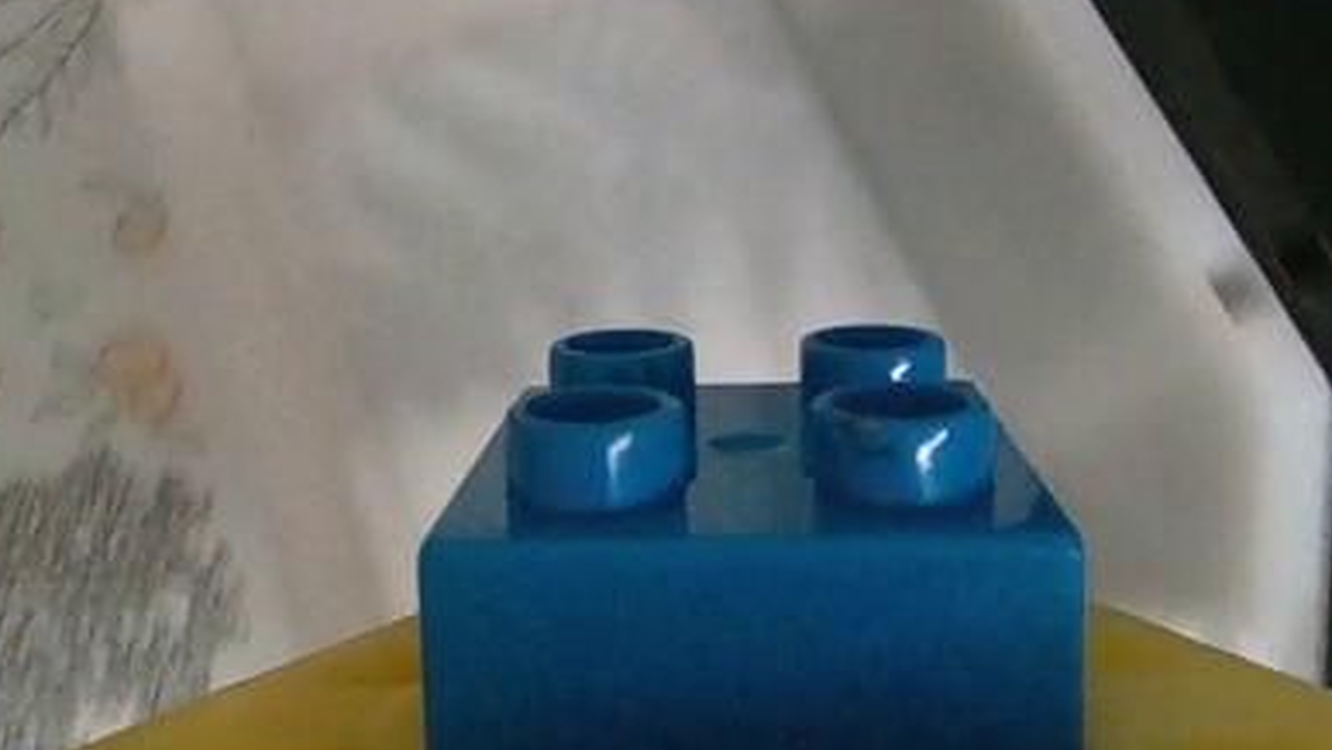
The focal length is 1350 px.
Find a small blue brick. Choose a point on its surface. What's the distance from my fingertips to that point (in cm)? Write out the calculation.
Where the fingertips would meet: pixel (760, 668), depth ≈ 9.4 cm
Small blue brick: pixel (758, 676), depth ≈ 6.5 cm
Forward = object depth - fingertip depth = 6.5 - 9.4 = -2.9 cm
Right of the fingertips ≈ -0.1 cm
Down from the fingertips ≈ -1.0 cm
Total distance = √(forward² + right² + down²) = √((-2.9)² + (-0.1)² + (-1.0)²) = 3.1 cm
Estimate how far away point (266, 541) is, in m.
0.217
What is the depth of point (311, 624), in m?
0.212
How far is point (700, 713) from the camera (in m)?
0.065
